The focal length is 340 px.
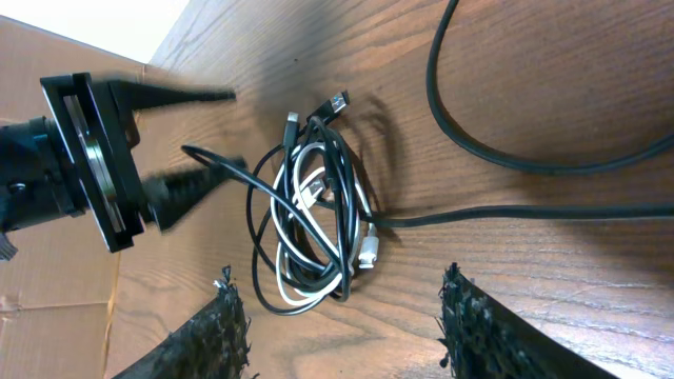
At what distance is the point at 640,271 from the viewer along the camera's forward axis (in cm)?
12.4

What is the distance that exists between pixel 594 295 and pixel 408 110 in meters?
0.135

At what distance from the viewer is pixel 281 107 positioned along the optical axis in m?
0.333

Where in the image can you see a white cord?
[368,245]

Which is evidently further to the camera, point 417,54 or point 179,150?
point 179,150

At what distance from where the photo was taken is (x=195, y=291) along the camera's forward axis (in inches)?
16.99

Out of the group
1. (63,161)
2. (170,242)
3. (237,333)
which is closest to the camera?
(237,333)

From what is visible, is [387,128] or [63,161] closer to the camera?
[63,161]

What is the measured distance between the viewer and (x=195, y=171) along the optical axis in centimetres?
23.8

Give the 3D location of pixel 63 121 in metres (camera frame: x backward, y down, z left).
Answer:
(-0.166, -0.033, 0.133)

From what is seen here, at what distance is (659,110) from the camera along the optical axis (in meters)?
0.127

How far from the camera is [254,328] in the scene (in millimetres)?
316

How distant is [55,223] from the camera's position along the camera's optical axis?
73.7 cm

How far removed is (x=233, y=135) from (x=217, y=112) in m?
0.072

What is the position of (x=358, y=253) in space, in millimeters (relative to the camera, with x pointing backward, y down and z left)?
(-222, 42, -16)

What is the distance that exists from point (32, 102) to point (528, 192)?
0.951 metres

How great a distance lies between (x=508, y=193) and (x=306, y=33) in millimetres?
240

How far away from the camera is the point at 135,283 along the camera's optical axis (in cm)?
66.1
